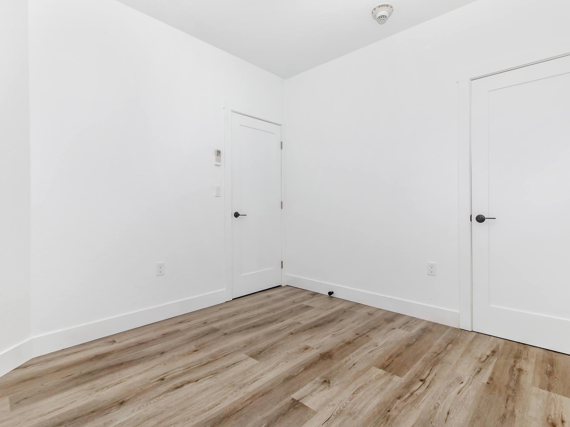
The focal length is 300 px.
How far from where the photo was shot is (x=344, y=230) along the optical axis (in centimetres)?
342

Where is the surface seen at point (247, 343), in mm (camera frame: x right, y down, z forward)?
(-284, 992, 2323)

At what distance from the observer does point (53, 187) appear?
7.31 feet

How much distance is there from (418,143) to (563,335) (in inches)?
71.6

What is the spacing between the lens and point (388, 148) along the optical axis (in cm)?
304

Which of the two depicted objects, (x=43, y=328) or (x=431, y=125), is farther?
(x=431, y=125)

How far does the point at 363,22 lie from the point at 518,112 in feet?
4.98

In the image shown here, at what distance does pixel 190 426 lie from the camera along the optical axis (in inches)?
56.9

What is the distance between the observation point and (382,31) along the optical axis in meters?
2.92

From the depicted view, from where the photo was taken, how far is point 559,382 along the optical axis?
1.78m

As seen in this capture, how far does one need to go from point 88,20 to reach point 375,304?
355cm

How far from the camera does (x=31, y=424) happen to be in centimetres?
146

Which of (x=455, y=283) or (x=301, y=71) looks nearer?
(x=455, y=283)

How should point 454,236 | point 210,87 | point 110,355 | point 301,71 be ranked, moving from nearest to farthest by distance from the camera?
point 110,355 → point 454,236 → point 210,87 → point 301,71

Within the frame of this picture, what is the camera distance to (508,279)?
2366mm

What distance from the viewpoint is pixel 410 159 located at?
2.87m

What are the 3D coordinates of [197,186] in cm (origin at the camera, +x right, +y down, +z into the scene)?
(-89, -27, 308)

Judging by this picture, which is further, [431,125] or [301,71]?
[301,71]

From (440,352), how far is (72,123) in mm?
3184

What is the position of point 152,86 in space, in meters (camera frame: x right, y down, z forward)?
(-1.19, -1.15, 2.76)

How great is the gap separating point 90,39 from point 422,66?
2815 millimetres

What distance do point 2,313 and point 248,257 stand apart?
2167 mm

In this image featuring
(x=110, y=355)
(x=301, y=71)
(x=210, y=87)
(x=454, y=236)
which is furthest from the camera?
(x=301, y=71)
